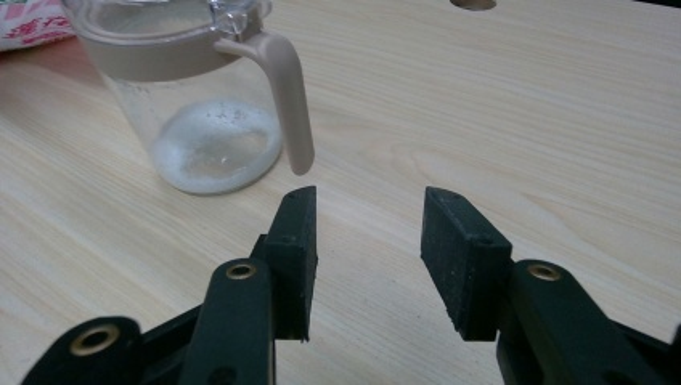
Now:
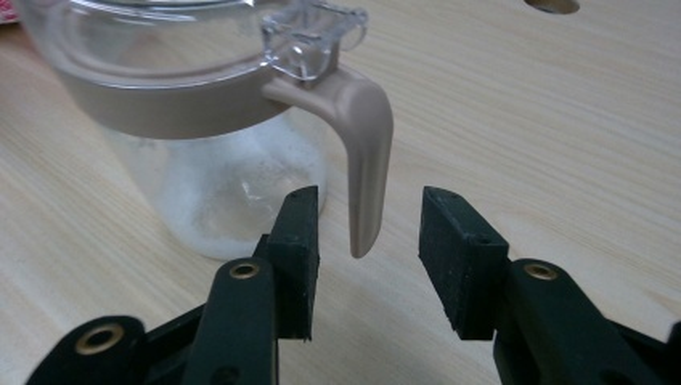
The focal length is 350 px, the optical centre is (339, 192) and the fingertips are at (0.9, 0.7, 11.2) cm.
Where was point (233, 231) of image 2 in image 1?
[211, 173]
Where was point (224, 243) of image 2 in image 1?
[204, 180]
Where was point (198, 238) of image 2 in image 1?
[184, 178]
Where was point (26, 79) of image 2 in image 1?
[43, 88]
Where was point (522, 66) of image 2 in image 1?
[444, 50]
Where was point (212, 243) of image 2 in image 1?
[195, 181]
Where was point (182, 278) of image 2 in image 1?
[174, 210]
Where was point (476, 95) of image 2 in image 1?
[405, 73]
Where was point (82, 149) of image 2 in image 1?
[92, 133]
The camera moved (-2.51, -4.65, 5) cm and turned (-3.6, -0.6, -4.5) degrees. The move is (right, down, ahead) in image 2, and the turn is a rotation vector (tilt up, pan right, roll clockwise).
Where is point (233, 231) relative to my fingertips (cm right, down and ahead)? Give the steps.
Match in image 1: (211, 173)
Lens distortion: small
With the camera's turn undone = (211, 173) rotated by (3.6, 0.6, 4.5) degrees = (217, 141)
Parallax in y = 141 - 231 = -90 px
Pixels from centre = 141 - 192 = -51 px
Depth = (focal length × move down - pixels from centre × move ahead) / parallax = (350 × (-4.65) - (-51) × 5) / (-90) = (-1627.5 - (-255)) / (-90) = -1372.5 / (-90) = 15.2 cm
Right of the camera = (x - centre x) × depth / focal length = (233 - 339) × 15.2 / 350 = -4.6 cm
Down from the camera = (y - centre y) × depth / focal length = (231 - 192) × 15.2 / 350 = 1.7 cm
From the fingertips = (right, down, depth) - fingertips = (-4.6, 1.7, 15.2) - (0.9, 0.7, 11.2) = (-5.5, 1.0, 4.0) cm
Between the fingers? no
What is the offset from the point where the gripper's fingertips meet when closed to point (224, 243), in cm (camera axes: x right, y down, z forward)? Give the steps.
Match in image 1: (204, 180)
Lens distortion: small
With the camera's turn undone = (204, 180) rotated by (3.6, 0.6, 4.5) degrees = (210, 148)
Parallax in y = 148 - 243 = -95 px
Pixels from centre = 148 - 192 = -44 px
Depth = (focal length × move down - pixels from centre × move ahead) / parallax = (350 × (-4.65) - (-44) × 5) / (-95) = (-1627.5 - (-220)) / (-95) = -1407.5 / (-95) = 14.8 cm
Right of the camera = (x - centre x) × depth / focal length = (224 - 339) × 14.8 / 350 = -4.9 cm
Down from the camera = (y - centre y) × depth / focal length = (243 - 192) × 14.8 / 350 = 2.2 cm
From the fingertips = (right, down, depth) - fingertips = (-4.9, 2.2, 14.8) - (0.9, 0.7, 11.2) = (-5.8, 1.5, 3.6) cm
Between the fingers? no
